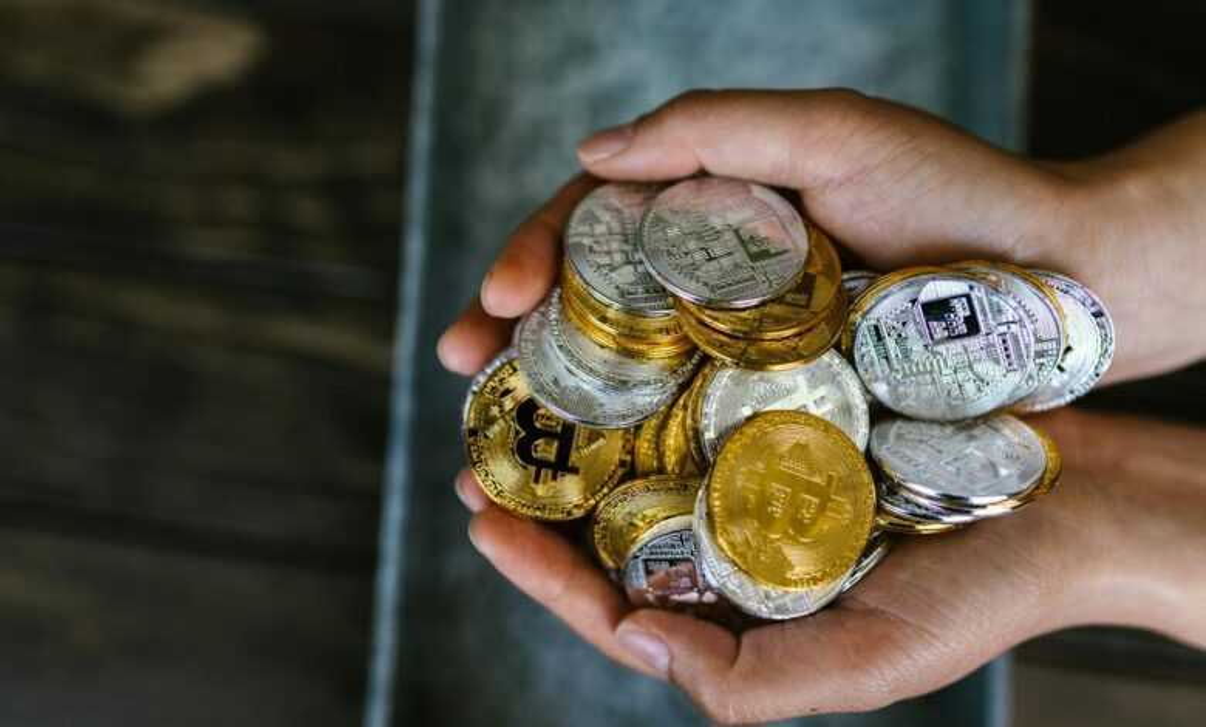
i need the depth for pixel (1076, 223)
13 inches
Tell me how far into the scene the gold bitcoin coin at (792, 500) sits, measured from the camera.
12 inches
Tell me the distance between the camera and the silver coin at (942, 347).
13 inches
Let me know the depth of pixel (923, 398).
13 inches
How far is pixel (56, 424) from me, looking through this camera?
16 inches
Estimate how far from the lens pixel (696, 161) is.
13 inches
